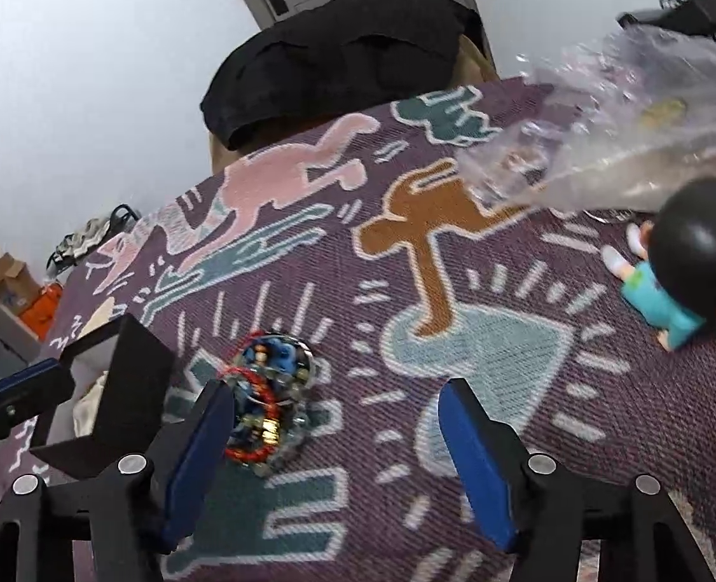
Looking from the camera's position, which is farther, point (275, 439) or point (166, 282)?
point (166, 282)

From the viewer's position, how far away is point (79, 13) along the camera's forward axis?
103.9 centimetres

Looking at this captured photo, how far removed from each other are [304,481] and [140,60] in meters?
1.781

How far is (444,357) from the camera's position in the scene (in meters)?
0.217

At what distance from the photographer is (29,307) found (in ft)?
6.284

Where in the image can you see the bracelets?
[274,396]

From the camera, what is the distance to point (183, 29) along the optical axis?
4.044 feet

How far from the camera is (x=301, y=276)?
31.8 cm

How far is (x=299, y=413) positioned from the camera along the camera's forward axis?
220 mm

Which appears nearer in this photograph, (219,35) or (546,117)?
(546,117)

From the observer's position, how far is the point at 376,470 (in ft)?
0.612

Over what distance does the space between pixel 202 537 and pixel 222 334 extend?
0.164 metres

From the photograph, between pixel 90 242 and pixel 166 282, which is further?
pixel 90 242

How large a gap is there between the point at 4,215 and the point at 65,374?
246.8 centimetres

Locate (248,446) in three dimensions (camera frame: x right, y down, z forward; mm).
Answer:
(-63, 91, 210)

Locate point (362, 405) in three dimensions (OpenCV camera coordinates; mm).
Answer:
(3, 65, 217)

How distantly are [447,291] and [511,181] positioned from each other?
0.085m

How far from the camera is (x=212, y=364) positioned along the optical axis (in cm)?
28.6

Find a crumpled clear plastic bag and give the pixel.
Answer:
(646,129)
